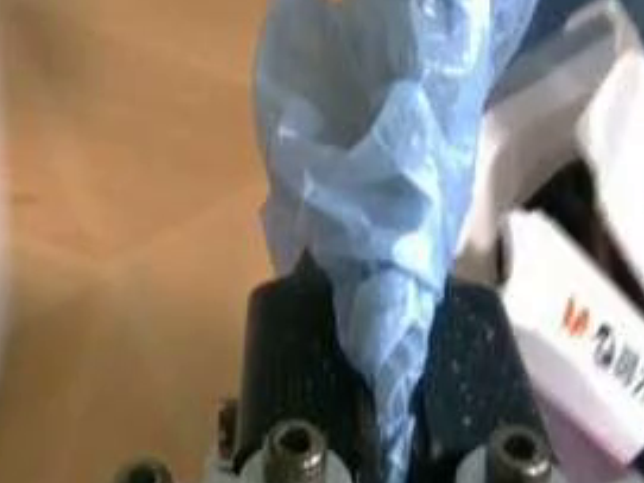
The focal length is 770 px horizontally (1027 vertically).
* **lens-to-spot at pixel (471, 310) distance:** 0.114 m
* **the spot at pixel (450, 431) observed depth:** 0.097 m
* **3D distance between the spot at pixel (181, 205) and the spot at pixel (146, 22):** 0.126 m
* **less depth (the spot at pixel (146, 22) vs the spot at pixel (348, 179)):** the spot at pixel (348, 179)
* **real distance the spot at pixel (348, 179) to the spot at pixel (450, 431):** 0.029 m
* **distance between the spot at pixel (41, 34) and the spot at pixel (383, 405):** 0.511 m
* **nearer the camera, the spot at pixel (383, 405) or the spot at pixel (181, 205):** the spot at pixel (383, 405)
